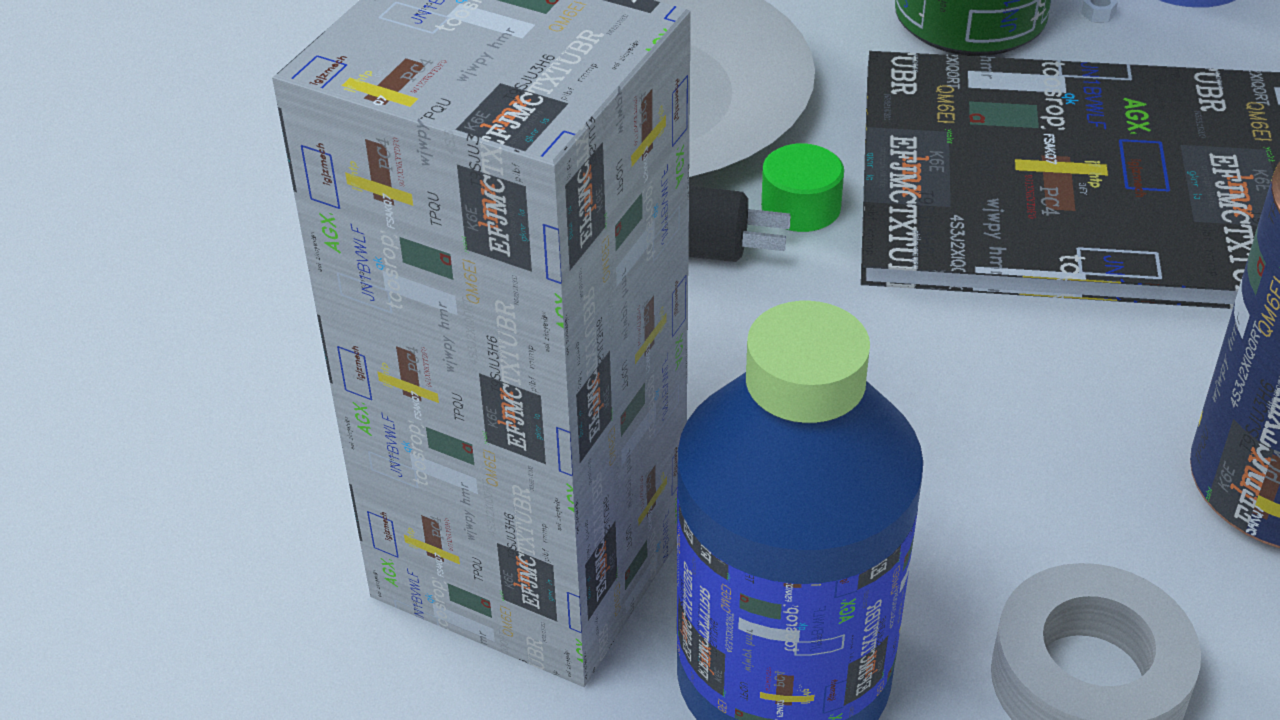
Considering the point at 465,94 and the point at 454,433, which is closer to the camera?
the point at 465,94

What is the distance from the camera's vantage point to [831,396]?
426 mm

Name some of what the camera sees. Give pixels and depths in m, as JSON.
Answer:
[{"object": "bottle", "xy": [794, 528], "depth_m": 0.438}, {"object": "box", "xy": [502, 303], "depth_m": 0.425}]

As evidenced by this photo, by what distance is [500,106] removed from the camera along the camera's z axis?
401 mm

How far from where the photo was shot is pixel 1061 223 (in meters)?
0.658

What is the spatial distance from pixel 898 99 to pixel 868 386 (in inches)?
11.46

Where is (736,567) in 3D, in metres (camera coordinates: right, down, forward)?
(0.025, 0.053, 0.451)

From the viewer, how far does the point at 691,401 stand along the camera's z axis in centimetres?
60.7

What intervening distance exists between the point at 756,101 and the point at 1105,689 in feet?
1.001

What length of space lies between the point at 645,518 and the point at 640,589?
0.096 ft

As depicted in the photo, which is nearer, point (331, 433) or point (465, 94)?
point (465, 94)

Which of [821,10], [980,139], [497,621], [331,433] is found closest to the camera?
[497,621]

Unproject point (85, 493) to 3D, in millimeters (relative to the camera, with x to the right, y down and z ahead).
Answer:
(-182, 44, 580)

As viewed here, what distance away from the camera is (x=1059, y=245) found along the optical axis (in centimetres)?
64.9

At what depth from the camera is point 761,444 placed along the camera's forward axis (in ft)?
1.437

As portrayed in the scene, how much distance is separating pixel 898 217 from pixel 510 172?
0.295 meters

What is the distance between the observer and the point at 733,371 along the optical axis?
61.7 centimetres

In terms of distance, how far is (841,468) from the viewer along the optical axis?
1.433 ft
